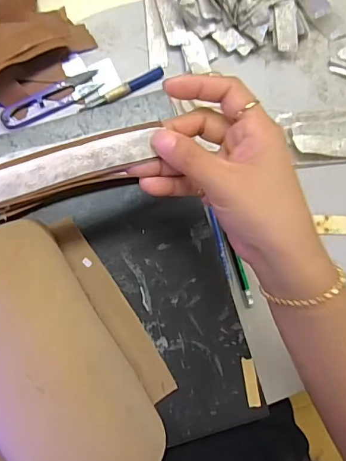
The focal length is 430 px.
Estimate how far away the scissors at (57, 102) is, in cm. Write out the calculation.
Edges: (0, 121), (92, 82)
Physical size across the view: about 9.4 cm
Size in pixels = sqrt((92 - 0)^2 + (121 - 82)^2) = 100 px
Depth = focal length * physical size / size in pixels = 430 * 9.4 / 100 = 40.4 cm
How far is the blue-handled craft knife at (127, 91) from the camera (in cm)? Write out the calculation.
Edges: (82, 110), (164, 71)
Physical size across the view: about 8.5 cm
Size in pixels = sqrt((164 - 82)^2 + (110 - 71)^2) = 91 px
Depth = focal length * physical size / size in pixels = 430 * 8.5 / 91 = 40.2 cm
